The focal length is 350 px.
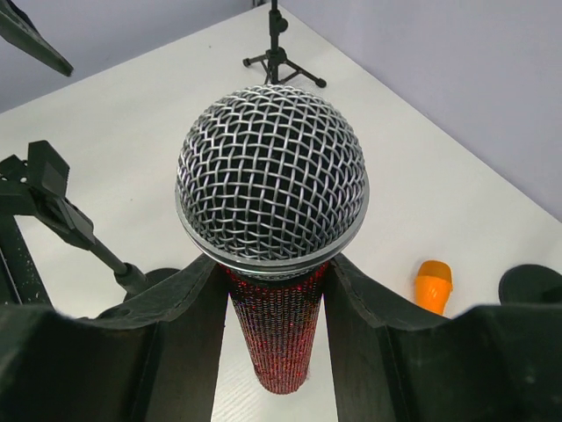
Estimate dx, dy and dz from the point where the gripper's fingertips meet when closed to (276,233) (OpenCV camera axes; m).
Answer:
(0.001, -0.013, -0.069)

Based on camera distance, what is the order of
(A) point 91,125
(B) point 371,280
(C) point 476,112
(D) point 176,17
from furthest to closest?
(D) point 176,17, (A) point 91,125, (C) point 476,112, (B) point 371,280

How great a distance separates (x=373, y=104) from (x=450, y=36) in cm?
17.4

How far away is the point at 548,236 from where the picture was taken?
53.8 centimetres

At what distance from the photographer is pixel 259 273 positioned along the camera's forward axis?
0.285ft

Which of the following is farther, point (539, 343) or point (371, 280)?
point (371, 280)

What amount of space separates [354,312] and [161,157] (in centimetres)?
57.8

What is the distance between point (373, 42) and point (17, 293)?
0.74 meters

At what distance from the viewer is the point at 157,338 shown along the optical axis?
6.4cm

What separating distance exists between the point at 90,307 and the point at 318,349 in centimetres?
31.8

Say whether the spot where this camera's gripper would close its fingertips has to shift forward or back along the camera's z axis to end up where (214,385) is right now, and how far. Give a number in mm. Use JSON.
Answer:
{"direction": "back", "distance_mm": 33}

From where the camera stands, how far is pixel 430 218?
55.1cm

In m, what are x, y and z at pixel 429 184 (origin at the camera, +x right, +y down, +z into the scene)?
(0.251, -0.045, 0.584)

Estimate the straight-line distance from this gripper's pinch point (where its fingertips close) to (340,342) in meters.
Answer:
0.05

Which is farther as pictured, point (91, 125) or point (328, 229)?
point (91, 125)

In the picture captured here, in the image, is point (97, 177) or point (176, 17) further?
point (176, 17)

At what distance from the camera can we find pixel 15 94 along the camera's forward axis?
27.37 inches

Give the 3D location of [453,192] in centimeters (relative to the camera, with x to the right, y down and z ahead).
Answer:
(28.8, -2.9, 57.6)

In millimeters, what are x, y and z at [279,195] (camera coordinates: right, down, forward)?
(-1, -3, 78)

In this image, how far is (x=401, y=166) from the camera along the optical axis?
0.60 metres

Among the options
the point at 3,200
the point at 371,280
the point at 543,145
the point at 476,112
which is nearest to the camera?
the point at 371,280

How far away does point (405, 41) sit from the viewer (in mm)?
616

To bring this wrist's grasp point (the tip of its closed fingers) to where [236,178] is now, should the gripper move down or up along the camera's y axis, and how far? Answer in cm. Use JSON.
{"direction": "up", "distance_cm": 2.5}

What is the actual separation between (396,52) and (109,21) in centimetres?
58.9

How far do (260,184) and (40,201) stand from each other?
18.9 cm

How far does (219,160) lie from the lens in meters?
0.08

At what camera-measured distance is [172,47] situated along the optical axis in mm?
750
